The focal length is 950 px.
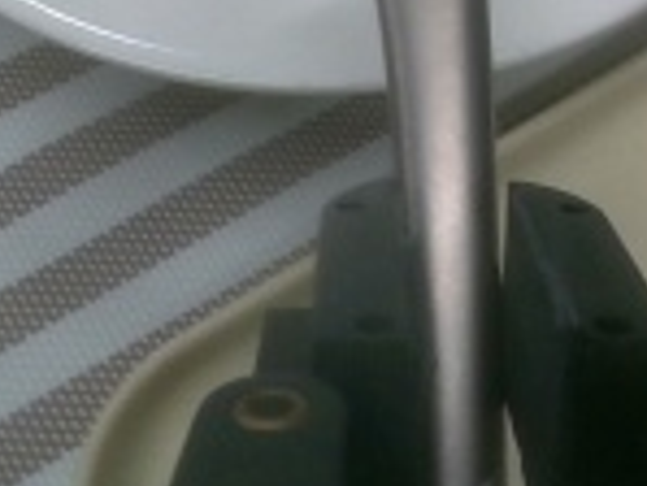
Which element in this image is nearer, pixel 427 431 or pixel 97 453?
pixel 427 431

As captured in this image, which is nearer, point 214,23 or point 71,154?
point 214,23

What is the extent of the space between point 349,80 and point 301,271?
0.04 metres

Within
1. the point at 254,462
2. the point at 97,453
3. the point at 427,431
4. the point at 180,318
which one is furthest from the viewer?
the point at 180,318

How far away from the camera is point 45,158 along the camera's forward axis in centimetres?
19.1

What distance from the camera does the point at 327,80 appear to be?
159 millimetres

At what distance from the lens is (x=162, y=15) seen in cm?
16.8

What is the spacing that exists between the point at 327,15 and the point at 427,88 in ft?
0.26

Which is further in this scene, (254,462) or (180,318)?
(180,318)

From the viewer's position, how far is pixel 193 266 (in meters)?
0.18

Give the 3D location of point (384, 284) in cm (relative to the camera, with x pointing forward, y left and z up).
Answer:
(8.3, -0.5, -0.4)

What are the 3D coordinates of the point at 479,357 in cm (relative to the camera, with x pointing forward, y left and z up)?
(9.0, -1.5, -1.1)

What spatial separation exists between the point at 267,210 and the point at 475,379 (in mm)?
103

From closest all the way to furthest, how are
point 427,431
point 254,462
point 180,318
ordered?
point 254,462, point 427,431, point 180,318

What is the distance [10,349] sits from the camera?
0.18 metres

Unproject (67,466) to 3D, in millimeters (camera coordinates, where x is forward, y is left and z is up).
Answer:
(171, 45, -40)

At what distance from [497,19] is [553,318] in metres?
0.10

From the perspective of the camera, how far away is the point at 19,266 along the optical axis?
0.600 feet

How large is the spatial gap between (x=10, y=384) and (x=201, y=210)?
1.87 inches

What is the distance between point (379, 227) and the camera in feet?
0.30

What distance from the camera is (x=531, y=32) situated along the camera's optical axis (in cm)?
16.4

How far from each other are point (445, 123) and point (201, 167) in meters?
0.10

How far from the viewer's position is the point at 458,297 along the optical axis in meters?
0.09
